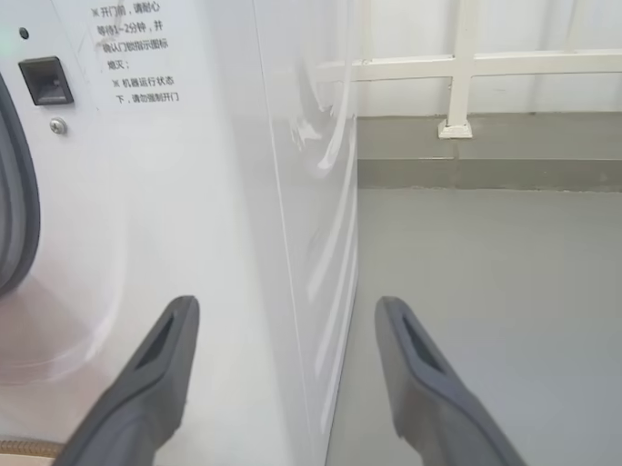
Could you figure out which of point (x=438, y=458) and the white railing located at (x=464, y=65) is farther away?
The white railing located at (x=464, y=65)

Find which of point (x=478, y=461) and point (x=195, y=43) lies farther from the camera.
Point (x=195, y=43)

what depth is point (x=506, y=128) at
97.8 centimeters

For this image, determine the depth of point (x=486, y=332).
62.7 centimeters

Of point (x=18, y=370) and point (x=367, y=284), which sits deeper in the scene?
Point (x=367, y=284)

